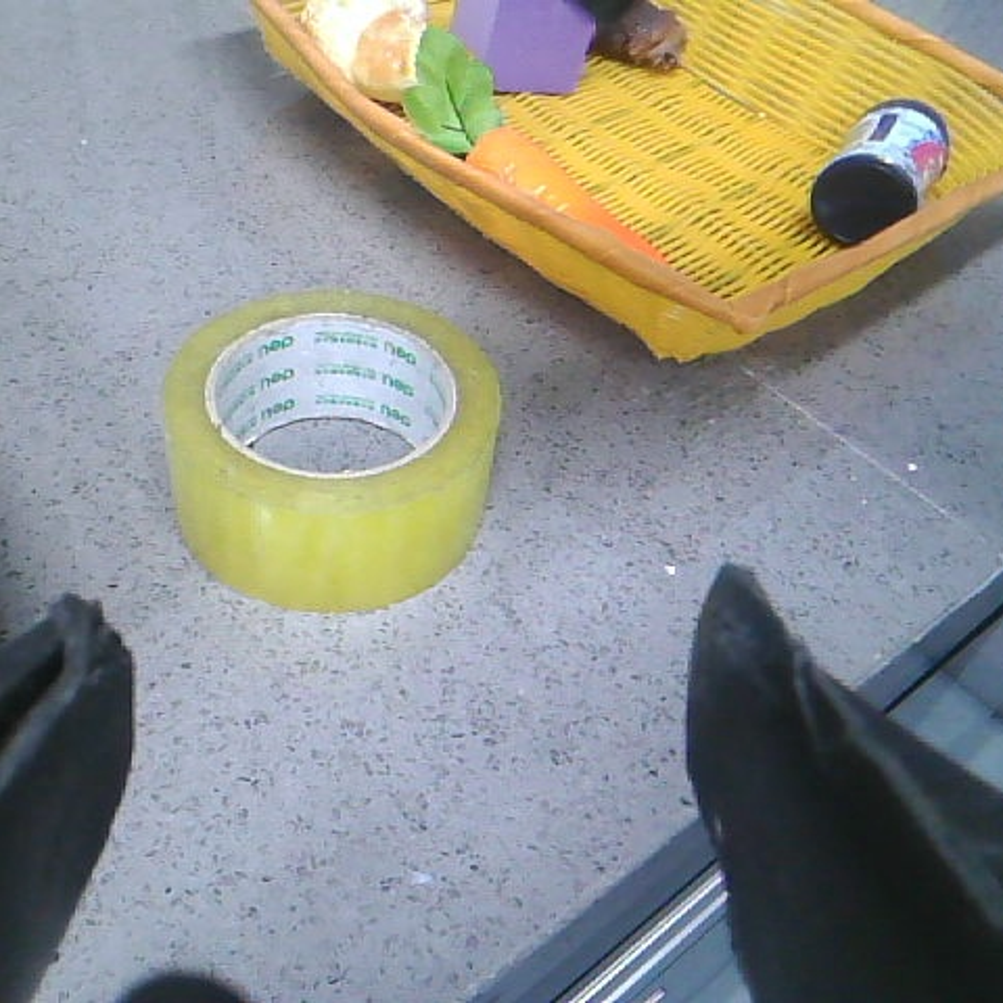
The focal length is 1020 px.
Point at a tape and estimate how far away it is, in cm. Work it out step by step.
Location: (295, 538)
Opposite edges: (168, 451), (492, 451)
Apparent size = 492 − 168 = 324 px
Physical size ≈ 10.0 cm
Depth = focal length × physical size ÷ apparent size = 1020 × 10.0 ÷ 324 = 31.5 cm
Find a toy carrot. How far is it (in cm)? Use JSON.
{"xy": [454, 109], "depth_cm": 49.1}
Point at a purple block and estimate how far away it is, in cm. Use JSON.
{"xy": [531, 42], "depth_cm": 55.6}
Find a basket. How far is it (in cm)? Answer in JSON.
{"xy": [705, 155], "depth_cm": 55.1}
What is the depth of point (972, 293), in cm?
48.9
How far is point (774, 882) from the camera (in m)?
0.092
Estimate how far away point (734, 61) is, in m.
0.602
